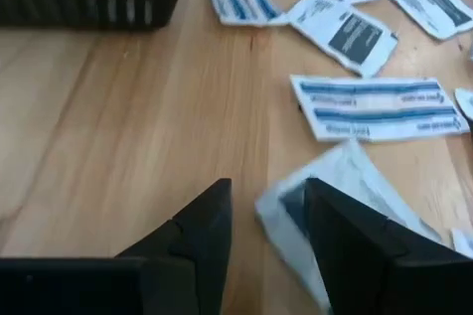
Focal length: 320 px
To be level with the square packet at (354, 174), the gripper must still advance 0.018 metres.
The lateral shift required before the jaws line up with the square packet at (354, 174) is 0.035 metres right.
